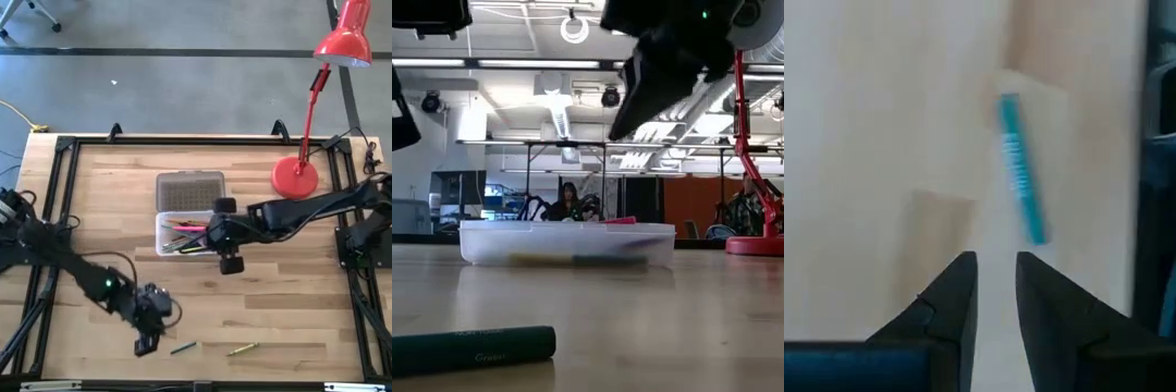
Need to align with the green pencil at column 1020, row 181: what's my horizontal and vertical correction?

Right by 1.6 centimetres, then up by 0.5 centimetres.

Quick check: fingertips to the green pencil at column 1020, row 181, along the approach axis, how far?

About 8.0 centimetres.

